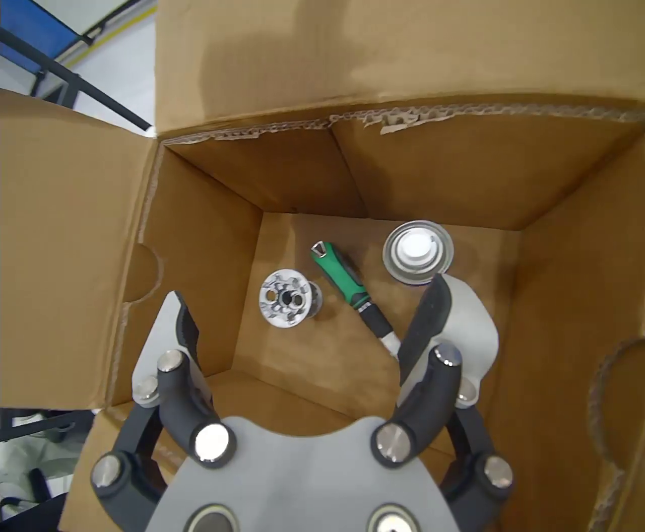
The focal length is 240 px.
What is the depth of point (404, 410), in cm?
6.6
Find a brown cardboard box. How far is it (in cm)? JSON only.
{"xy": [531, 169], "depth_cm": 13.1}
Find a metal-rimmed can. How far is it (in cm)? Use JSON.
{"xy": [420, 250], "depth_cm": 14.6}
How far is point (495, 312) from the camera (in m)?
0.22
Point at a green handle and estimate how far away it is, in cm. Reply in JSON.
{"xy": [328, 257], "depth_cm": 26.0}
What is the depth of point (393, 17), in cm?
10.7
